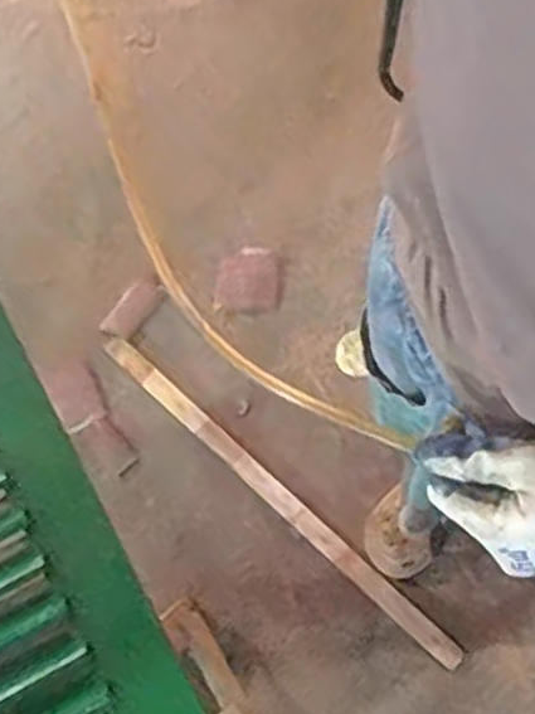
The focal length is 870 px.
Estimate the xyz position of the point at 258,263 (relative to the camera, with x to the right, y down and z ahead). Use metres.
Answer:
(-0.008, -0.155, 1.567)

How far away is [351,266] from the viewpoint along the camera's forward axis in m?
1.555

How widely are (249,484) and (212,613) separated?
219 millimetres

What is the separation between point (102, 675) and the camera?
668mm

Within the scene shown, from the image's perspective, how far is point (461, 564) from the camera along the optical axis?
1.294 metres

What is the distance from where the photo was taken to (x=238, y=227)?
1605 mm

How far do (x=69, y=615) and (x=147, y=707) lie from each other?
96mm

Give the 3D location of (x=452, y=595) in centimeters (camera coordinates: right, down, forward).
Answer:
(28.1, 36.4, 127.4)

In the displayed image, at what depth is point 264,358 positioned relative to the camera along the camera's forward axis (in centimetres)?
148.3

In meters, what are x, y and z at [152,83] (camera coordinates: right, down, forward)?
(-0.197, -0.488, 1.729)

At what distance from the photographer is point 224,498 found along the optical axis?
4.781 ft

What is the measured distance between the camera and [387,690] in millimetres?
1255

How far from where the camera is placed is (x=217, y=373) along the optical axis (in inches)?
59.76

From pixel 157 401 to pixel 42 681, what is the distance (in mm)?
835

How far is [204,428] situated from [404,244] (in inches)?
39.23

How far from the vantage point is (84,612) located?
0.693 metres

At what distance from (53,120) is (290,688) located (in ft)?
3.680
